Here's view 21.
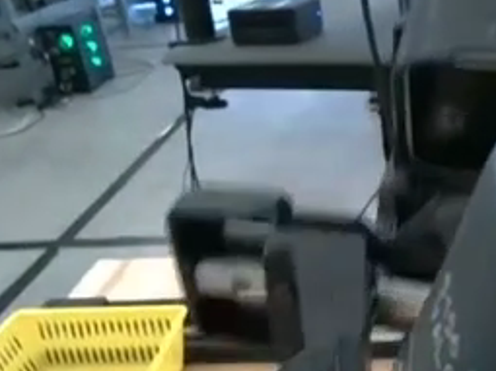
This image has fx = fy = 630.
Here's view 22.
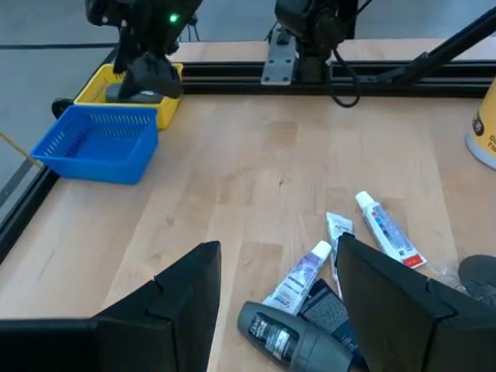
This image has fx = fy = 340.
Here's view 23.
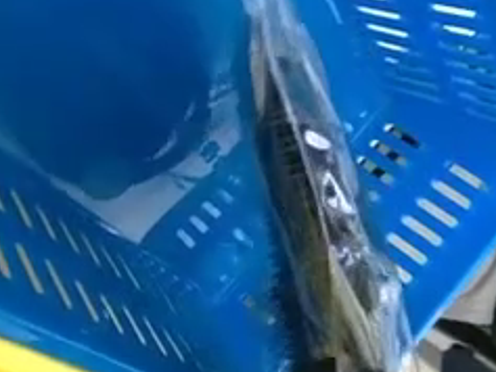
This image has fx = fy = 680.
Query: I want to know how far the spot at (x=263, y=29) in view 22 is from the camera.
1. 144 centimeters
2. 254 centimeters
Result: 2. 254 centimeters
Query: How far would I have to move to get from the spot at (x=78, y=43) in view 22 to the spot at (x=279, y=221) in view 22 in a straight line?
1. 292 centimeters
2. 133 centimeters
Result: 1. 292 centimeters
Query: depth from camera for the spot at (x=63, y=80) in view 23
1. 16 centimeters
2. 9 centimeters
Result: 1. 16 centimeters
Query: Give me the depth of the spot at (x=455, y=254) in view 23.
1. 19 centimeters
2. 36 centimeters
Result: 1. 19 centimeters
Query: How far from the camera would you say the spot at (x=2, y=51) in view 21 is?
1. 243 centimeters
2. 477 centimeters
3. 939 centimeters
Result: 2. 477 centimeters
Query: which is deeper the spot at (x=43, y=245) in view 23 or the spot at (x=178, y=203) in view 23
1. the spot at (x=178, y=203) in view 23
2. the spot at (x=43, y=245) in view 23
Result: 1. the spot at (x=178, y=203) in view 23
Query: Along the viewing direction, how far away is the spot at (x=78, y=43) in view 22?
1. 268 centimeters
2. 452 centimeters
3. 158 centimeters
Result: 1. 268 centimeters
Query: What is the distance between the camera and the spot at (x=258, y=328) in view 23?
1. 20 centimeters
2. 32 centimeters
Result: 1. 20 centimeters
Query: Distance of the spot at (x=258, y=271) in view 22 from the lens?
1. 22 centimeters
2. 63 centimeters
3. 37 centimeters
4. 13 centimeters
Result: 3. 37 centimeters
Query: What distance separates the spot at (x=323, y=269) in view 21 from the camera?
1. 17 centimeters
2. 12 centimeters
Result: 1. 17 centimeters
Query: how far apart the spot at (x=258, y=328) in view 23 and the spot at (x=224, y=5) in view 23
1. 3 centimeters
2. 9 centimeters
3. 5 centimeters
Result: 2. 9 centimeters
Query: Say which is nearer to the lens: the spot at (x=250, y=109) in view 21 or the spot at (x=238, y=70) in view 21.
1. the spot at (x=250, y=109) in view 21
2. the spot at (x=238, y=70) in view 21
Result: 2. the spot at (x=238, y=70) in view 21
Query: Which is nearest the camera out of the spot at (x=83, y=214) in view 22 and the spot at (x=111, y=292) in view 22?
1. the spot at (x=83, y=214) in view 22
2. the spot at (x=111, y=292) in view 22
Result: 2. the spot at (x=111, y=292) in view 22
